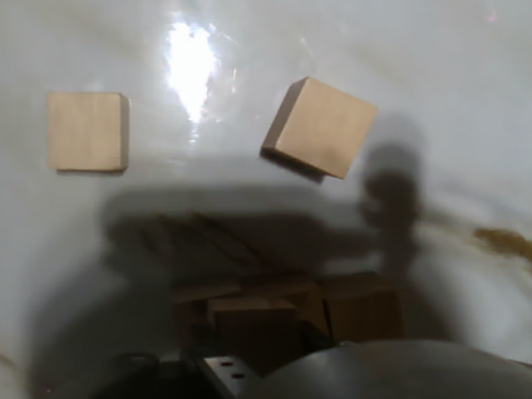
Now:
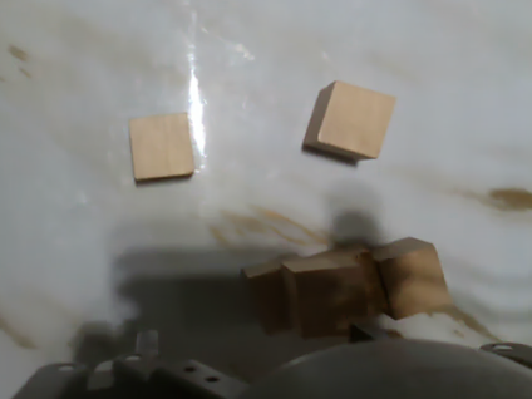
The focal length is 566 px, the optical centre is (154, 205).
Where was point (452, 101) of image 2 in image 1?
[446, 116]
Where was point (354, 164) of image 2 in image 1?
[318, 181]
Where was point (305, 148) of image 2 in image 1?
[264, 153]
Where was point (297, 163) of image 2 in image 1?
[253, 170]
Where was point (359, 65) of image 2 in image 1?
[342, 60]
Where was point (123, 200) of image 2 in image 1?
[36, 190]
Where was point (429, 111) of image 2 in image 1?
[418, 125]
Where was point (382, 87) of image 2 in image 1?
[365, 89]
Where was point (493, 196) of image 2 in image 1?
[476, 235]
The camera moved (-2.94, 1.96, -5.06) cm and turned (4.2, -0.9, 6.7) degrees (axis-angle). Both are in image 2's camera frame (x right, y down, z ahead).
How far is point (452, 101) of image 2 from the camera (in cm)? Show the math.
Same point in image 1: (446, 116)
Lens distortion: small
Corrected for the turn = (446, 116) rotated by (-4.2, 0.9, -6.7) degrees = (444, 124)
Disparity in y = 124 − 101 = 23 px
Pixels from centre = 124 − 205 = -81 px
Depth = (focal length × move down − pixels from centre × move ahead) / disparity = (566 × 1.96 − (-81) × (-5.06)) / 23 = (1109.36 − 409.86) / 23 = 699.5 / 23 = 30.4 cm
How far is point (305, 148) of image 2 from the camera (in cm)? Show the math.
Same point in image 1: (264, 153)
Lens distortion: small
Corrected for the turn = (264, 153) rotated by (-4.2, 0.9, -6.7) degrees = (268, 181)
Disparity in x = 268 − 305 = -37 px
Pixels from centre = 268 − 154 = 114 px
Depth = (focal length × move right − pixels from centre × move ahead) / disparity = (566 × (-2.94) − 114 × (-5.06)) / (-37) = (-1664.04 − (-576.84)) / (-37) = -1087.2 / (-37) = 29.4 cm
